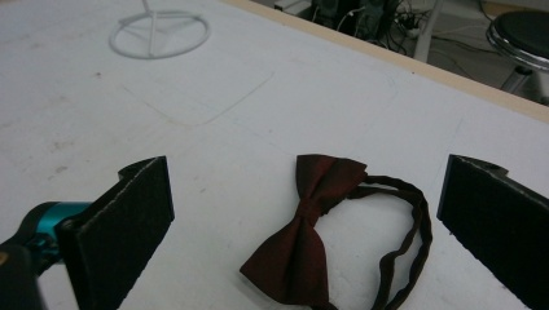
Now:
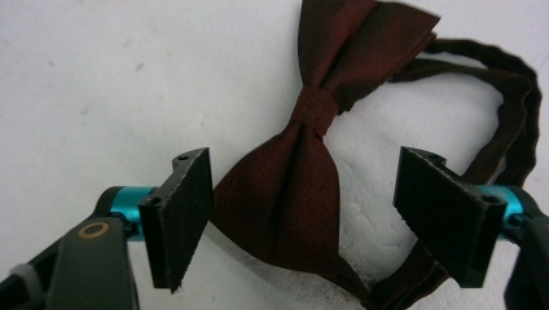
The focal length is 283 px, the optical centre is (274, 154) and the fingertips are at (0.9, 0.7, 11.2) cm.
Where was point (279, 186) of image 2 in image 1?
[291, 252]
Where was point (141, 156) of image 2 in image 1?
[201, 241]
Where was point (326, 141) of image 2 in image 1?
[315, 230]
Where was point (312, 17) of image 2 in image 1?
[303, 165]
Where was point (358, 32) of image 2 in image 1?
[327, 172]
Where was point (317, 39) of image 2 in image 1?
[306, 175]
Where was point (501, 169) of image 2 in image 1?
[420, 244]
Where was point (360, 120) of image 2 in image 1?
[334, 220]
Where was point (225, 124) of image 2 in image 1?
[254, 223]
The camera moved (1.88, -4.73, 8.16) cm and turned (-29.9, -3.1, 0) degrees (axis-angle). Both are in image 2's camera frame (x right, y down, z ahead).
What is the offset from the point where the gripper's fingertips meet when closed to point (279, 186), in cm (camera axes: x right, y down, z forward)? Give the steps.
Match in image 1: (291, 252)
Lens distortion: small
Corrected for the turn = (291, 252) rotated by (29.9, 3.1, 0) degrees = (306, 100)
Disparity in y = 100 - 186 = -86 px
Pixels from centre = 100 - 154 = -54 px
Depth = (focal length * move down - pixels from centre * move ahead) / disparity = (283 * (-4.73) - (-54) * 8.16) / (-86) = (-1338.59 - (-440.64)) / (-86) = -897.95 / (-86) = 10.4 cm
Right of the camera = (x - centre x) * depth / focal length = (279 - 274) * 10.4 / 283 = 0.2 cm
Down from the camera = (y - centre y) * depth / focal length = (186 - 154) * 10.4 / 283 = 1.2 cm
From the fingertips = (right, down, depth) - fingertips = (0.2, 1.2, 10.4) - (0.9, 0.7, 11.2) = (-0.7, 0.5, -0.8) cm
If I closed now, would that point be between the fingertips? yes
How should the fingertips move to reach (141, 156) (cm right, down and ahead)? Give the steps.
Match in image 1: (201, 241)
Lens distortion: small
Corrected for the turn = (201, 241) rotated by (29.9, 3.1, 0) degrees = (219, 89)
Disparity in x = 219 - 141 = 78 px
Pixels from centre = 219 - 274 = -55 px
Depth = (focal length * move right - pixels from centre * move ahead) / disparity = (283 * 1.88 - (-55) * 8.16) / 78 = (532.04 - (-448.8)) / 78 = 980.84 / 78 = 12.6 cm
Right of the camera = (x - centre x) * depth / focal length = (141 - 274) * 12.6 / 283 = -5.9 cm
Down from the camera = (y - centre y) * depth / focal length = (156 - 154) * 12.6 / 283 = 0.1 cm
From the fingertips = (right, down, depth) - fingertips = (-5.9, 0.1, 12.6) - (0.9, 0.7, 11.2) = (-6.8, -0.6, 1.4) cm
If I closed now, would that point be between the fingertips? no
